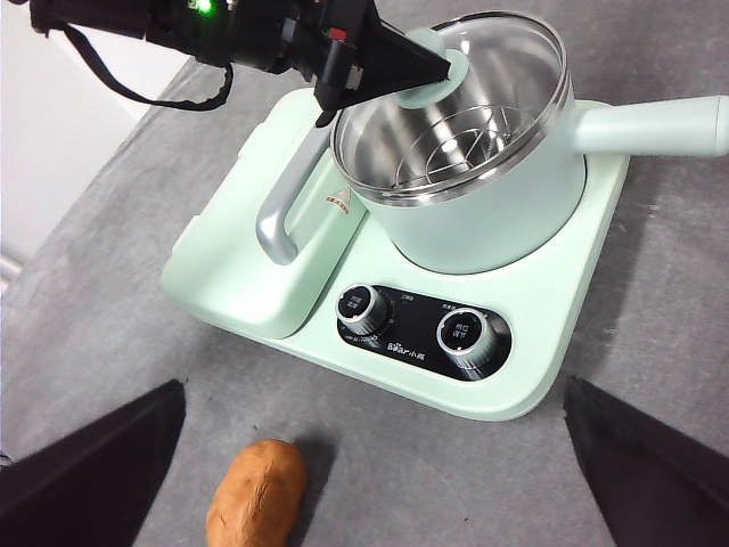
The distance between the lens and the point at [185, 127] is 82.1 cm.
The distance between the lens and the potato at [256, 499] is 34.7 cm.
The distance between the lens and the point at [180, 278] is 45.3 cm.
